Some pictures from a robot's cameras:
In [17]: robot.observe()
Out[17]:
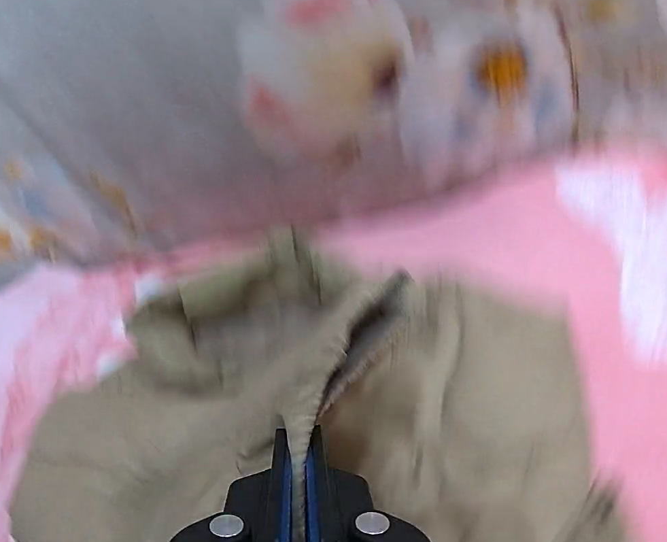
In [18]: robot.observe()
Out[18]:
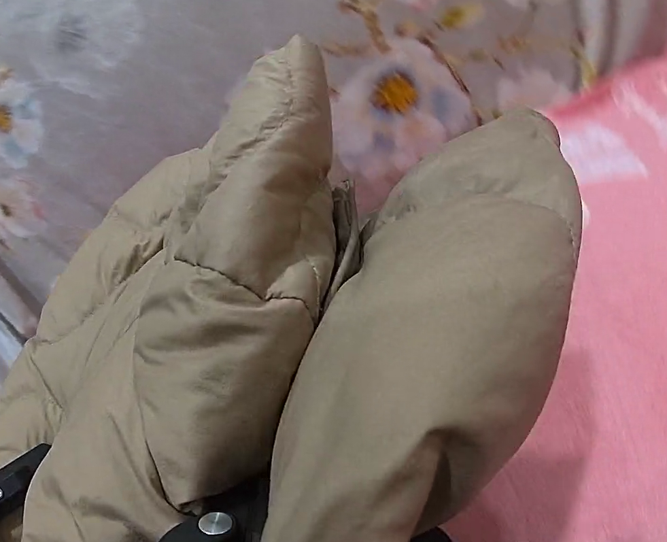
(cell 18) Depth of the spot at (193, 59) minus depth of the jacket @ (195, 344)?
about 41.8cm

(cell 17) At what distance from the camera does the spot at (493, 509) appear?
about 19.2cm

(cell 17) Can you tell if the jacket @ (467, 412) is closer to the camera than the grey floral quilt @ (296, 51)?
yes

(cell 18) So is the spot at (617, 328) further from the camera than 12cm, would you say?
yes

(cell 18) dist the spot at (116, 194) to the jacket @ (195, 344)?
about 66.6cm

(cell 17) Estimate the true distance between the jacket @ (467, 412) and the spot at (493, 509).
about 6.6cm

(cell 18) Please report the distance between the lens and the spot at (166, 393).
about 8.7cm

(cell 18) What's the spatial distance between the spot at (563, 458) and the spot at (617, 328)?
about 11.0cm

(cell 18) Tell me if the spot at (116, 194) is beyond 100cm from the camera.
no

